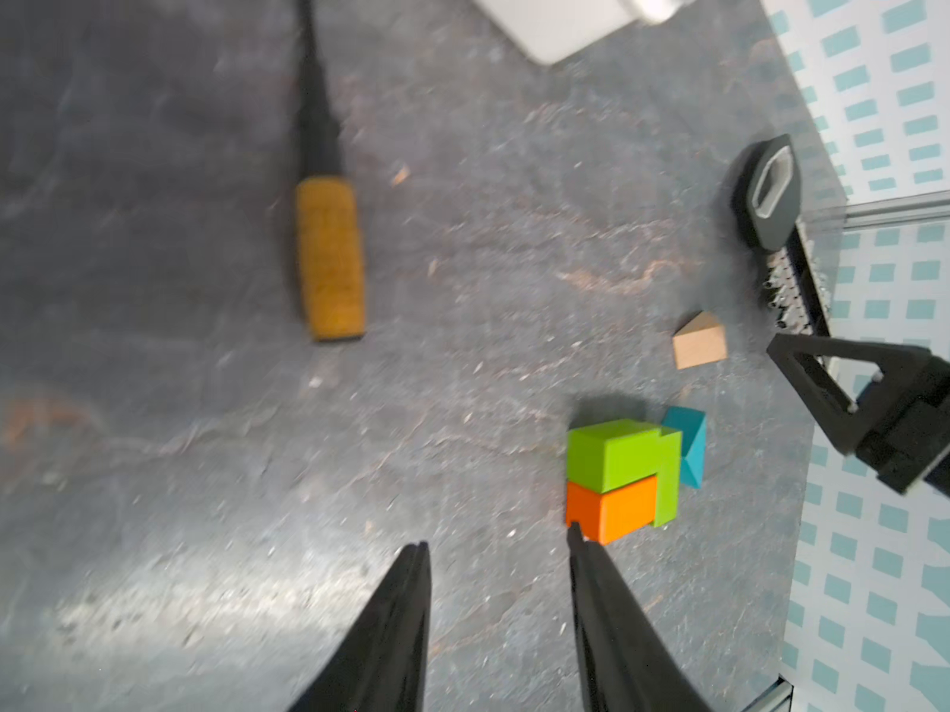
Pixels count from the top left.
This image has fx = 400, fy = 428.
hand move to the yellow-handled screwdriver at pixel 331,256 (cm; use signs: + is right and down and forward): -6, -5, +8
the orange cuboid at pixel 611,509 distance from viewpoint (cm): 24
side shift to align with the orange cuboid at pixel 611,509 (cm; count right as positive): +7
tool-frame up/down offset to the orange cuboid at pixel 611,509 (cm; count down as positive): +10
